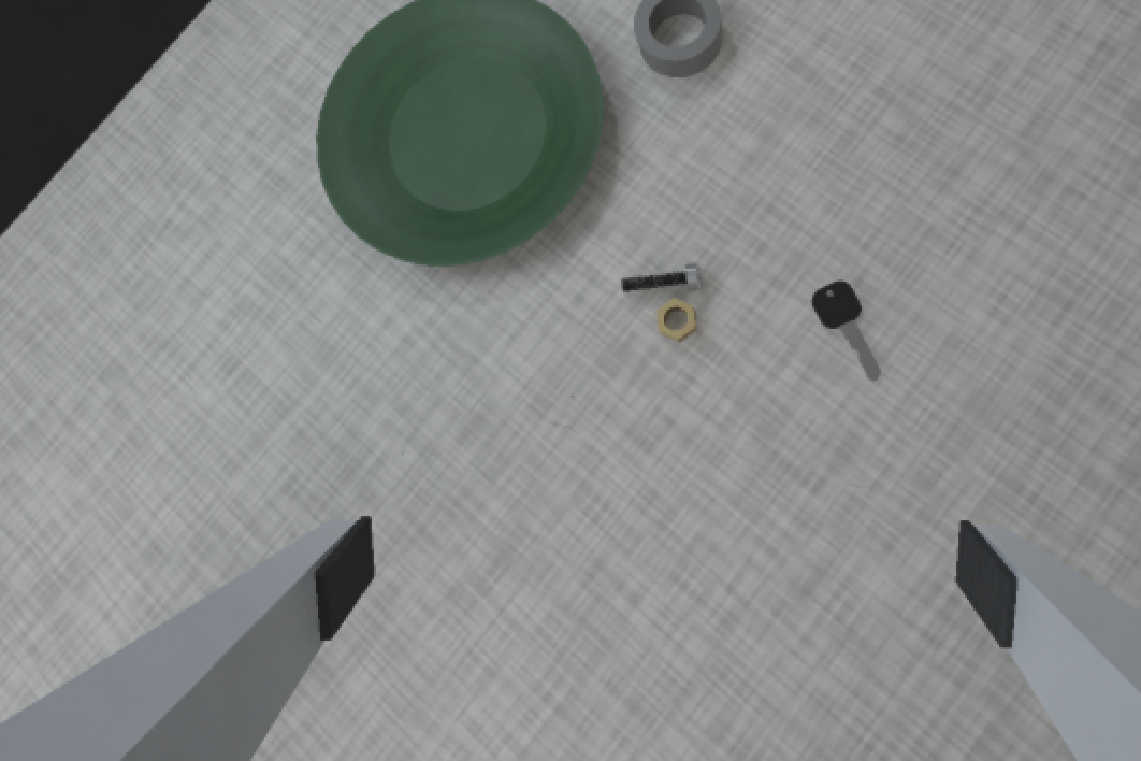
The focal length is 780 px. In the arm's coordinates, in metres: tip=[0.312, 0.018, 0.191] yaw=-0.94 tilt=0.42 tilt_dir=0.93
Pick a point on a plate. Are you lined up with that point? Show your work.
Plate: pixel (460, 125)
Where the gripper would land: (733, 496)
Offset right in the picture: about -0.155 m
Offset up in the picture: about 0.208 m
Picture right, in the arm's axes = (cos(yaw), sin(yaw)) = (cos(-0.94), sin(-0.94)) = (0.590, -0.808)
Picture up, in the arm's axes = (-sin(yaw), cos(yaw)) = (0.808, 0.590)
Move = offset right * picture right + offset up * picture up = -0.155 * (0.590, -0.808) + 0.208 * (0.808, 0.590) = (0.077, 0.248) m
Target = tip + move = (0.312, 0.018) + (0.077, 0.248) = (0.389, 0.266) m
Length of the move = sqrt(0.077^2 + 0.248^2) = 0.260 m
Lined up (within 0.02 m)? 0.260 >= 0.02, so no
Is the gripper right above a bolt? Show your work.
Bolt: pixel (665, 280)
Where the gripper would land: (733, 496)
Offset right in the picture: about -0.034 m
Offset up in the picture: about 0.110 m
Picture right, in the arm's axes = (cos(yaw), sin(yaw)) = (cos(-0.94), sin(-0.94)) = (0.590, -0.808)
Picture up, in the arm's axes = (-sin(yaw), cos(yaw)) = (0.808, 0.590)
Move = offset right * picture right + offset up * picture up = -0.034 * (0.590, -0.808) + 0.110 * (0.808, 0.590) = (0.069, 0.092) m
Target = tip + move = (0.312, 0.018) + (0.069, 0.092) = (0.381, 0.110) m
Length of the move = sqrt(0.069^2 + 0.092^2) = 0.115 m
Lined up (within 0.02 m)? 0.115 >= 0.02, so no
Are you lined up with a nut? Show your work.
Nut: pixel (673, 308)
Where the gripper would land: (733, 496)
Offset right in the picture: about -0.029 m
Offset up in the picture: about 0.096 m
Picture right, in the arm's axes = (cos(yaw), sin(yaw)) = (cos(-0.94), sin(-0.94)) = (0.590, -0.808)
Picture up, in the arm's axes = (-sin(yaw), cos(yaw)) = (0.808, 0.590)
Move = offset right * picture right + offset up * picture up = -0.029 * (0.590, -0.808) + 0.096 * (0.808, 0.590) = (0.060, 0.080) m
Target = tip + move = (0.312, 0.018) + (0.060, 0.080) = (0.372, 0.098) m
Length of the move = sqrt(0.060^2 + 0.080^2) = 0.100 m
Lined up (within 0.02 m)? 0.100 >= 0.02, so no
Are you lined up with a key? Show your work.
Key: pixel (843, 319)
Where the gripper would land: (733, 496)
Offset right in the picture: about 0.057 m
Offset up in the picture: about 0.088 m
Picture right, in the arm's axes = (cos(yaw), sin(yaw)) = (cos(-0.94), sin(-0.94)) = (0.590, -0.808)
Picture up, in the arm's axes = (-sin(yaw), cos(yaw)) = (0.808, 0.590)
Move = offset right * picture right + offset up * picture up = 0.057 * (0.590, -0.808) + 0.088 * (0.808, 0.590) = (0.105, 0.006) m
Target = tip + move = (0.312, 0.018) + (0.105, 0.006) = (0.417, 0.024) m
Length of the move = sqrt(0.105^2 + 0.006^2) = 0.105 m
Lined up (within 0.02 m)? 0.105 >= 0.02, so no
